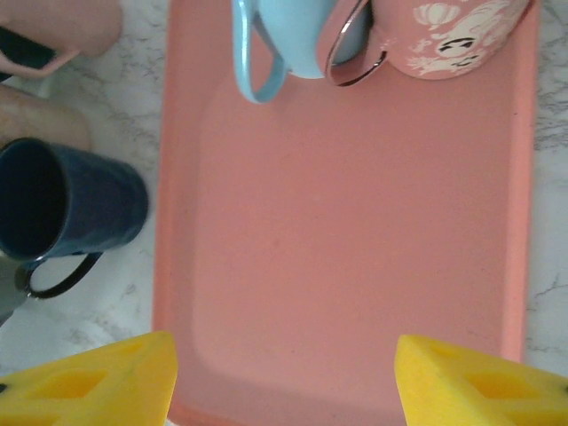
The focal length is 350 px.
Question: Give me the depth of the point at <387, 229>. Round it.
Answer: Roughly 10 inches.

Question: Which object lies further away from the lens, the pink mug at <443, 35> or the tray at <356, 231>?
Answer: The tray is the more distant one.

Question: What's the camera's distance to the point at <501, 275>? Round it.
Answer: It's 9 inches away.

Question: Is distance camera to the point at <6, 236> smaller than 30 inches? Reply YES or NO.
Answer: YES

